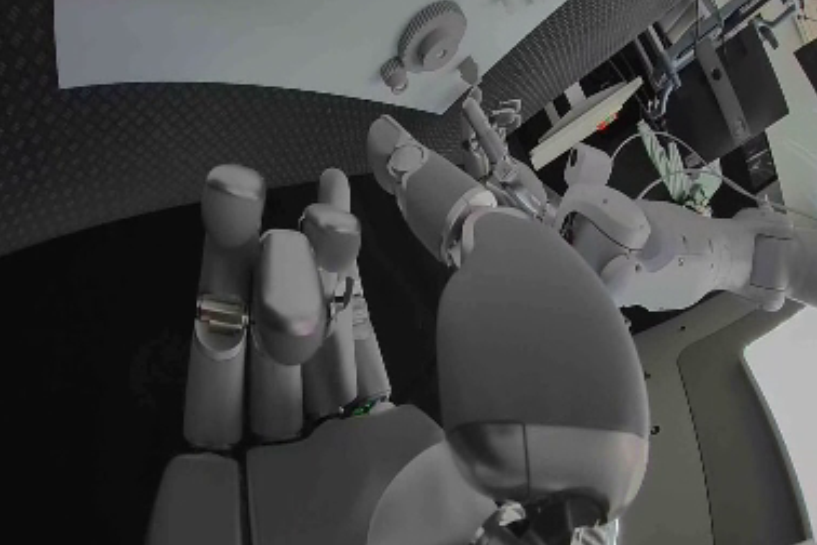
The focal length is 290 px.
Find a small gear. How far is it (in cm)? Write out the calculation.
Position in the image: (433, 37)
Endpoints: (405, 66), (462, 9)
Size in pixels = sqrt((462 - 405)^2 + (66 - 9)^2) = 81 px
True size ≈ 5.8 cm
Distance = focal length * true size / size in pixels = 290 * 5.8 / 81 = 20.8 cm
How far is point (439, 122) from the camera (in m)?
0.42
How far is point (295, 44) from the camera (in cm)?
16.1
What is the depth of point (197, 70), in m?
0.13
